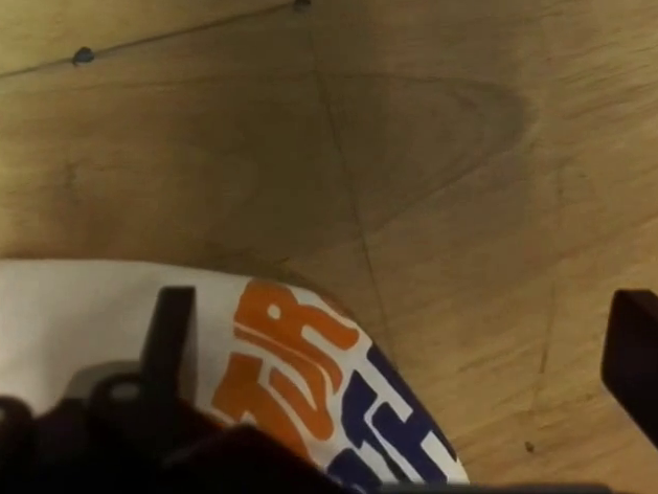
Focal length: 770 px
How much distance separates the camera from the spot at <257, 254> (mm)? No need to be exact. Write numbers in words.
Two hundred thirty-six millimetres
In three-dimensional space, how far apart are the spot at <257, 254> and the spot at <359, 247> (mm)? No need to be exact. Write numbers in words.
Thirty-four millimetres
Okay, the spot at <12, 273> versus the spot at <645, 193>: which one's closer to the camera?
The spot at <12, 273>
